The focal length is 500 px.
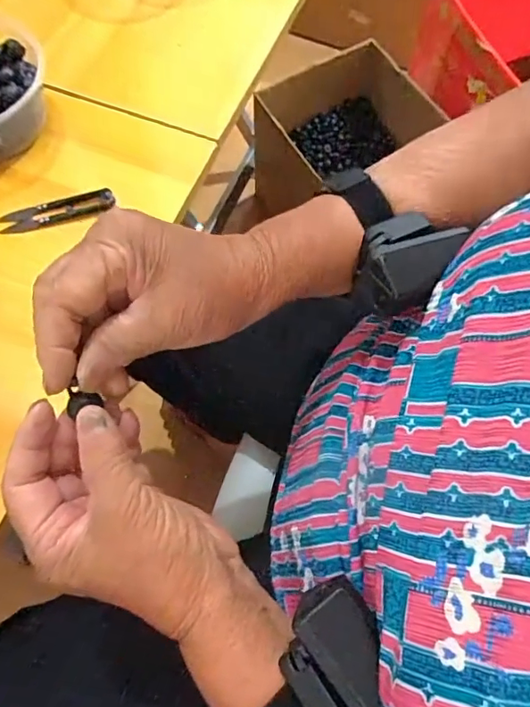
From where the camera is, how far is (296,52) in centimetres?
128.4

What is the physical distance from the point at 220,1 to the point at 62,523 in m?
0.581

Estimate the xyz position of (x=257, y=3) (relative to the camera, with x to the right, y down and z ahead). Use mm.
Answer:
(-8, -394, 591)

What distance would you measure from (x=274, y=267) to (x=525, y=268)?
0.117 meters

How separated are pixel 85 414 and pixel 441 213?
0.215 m

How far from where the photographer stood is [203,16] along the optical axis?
0.576 m

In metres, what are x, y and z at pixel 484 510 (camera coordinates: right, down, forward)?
(0.077, 0.055, 0.170)

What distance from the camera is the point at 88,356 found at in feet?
0.792

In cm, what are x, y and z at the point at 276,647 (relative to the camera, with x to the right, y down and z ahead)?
(0.5, 13.8, 22.4)

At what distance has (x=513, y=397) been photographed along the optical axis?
17.7 cm

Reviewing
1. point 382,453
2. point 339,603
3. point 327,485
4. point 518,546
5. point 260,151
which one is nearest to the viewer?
point 518,546

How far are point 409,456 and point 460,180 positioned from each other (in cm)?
15.1

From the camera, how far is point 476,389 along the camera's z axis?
0.192 meters

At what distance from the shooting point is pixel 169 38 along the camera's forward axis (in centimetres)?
57.6

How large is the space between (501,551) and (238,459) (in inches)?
14.01

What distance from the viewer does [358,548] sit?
0.811 ft

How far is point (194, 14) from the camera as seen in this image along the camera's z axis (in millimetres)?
573

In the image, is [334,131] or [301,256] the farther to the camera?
[334,131]

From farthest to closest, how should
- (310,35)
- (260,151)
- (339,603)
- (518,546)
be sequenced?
(310,35)
(260,151)
(339,603)
(518,546)

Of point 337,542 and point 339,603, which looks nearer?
point 339,603

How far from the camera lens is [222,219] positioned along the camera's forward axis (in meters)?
1.046

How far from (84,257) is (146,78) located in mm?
471
